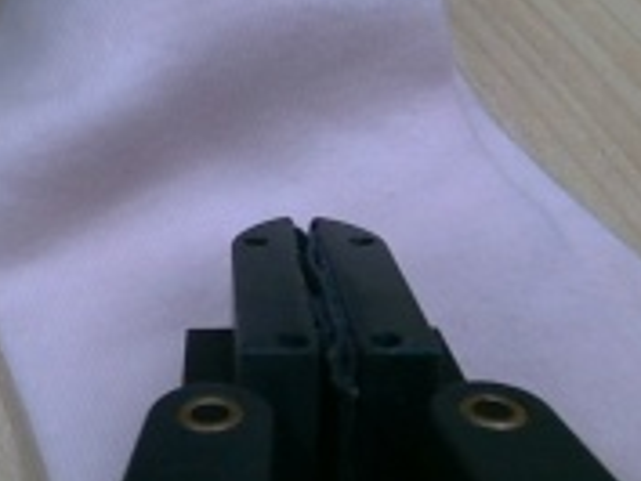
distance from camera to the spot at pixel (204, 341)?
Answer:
That's 3.1 inches.
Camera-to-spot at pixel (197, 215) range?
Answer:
It's roughly 4.1 inches from the lens.
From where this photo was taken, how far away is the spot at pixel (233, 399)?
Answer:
2.5 inches from the camera.
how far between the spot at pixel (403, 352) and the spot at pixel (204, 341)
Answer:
Roughly 0.8 inches in a straight line.
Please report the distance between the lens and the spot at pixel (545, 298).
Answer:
Maybe 4.2 inches.
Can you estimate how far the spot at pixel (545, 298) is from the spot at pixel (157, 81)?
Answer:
Around 2.3 inches, point to point.
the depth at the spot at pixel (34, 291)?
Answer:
4.0 inches, roughly.
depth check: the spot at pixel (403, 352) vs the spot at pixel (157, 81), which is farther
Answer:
The more distant is the spot at pixel (157, 81).
